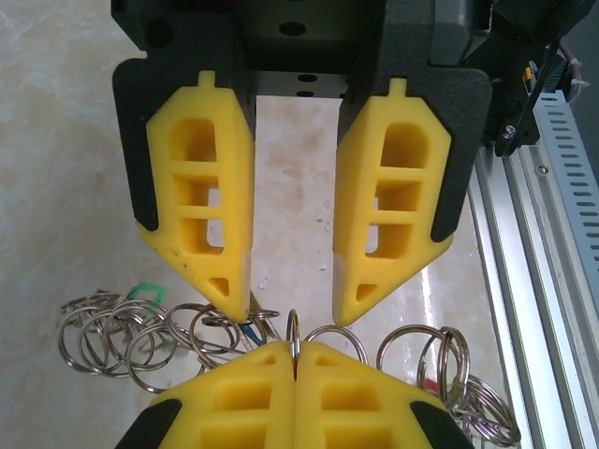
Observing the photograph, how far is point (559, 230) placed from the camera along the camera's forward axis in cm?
34.2

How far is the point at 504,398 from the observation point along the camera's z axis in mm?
286

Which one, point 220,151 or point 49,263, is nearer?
point 220,151

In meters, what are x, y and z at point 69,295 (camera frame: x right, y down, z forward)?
(-0.191, 0.058, 0.312)

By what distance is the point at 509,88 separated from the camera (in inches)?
14.60

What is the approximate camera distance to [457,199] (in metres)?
0.088

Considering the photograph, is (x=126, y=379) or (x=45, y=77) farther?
(x=45, y=77)

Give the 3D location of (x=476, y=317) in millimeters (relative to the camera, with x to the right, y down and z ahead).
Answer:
(156, 76, 310)

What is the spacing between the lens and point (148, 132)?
0.272 feet

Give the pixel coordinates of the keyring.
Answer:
(292, 329)

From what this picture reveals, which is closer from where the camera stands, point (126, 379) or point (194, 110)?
point (194, 110)

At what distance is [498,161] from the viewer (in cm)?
37.1

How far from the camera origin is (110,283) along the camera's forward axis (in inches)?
12.44

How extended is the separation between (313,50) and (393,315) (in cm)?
25.4

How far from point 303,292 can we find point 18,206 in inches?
11.00

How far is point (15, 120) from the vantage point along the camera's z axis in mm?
380

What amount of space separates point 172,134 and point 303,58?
4.8 centimetres

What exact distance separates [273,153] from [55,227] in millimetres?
215
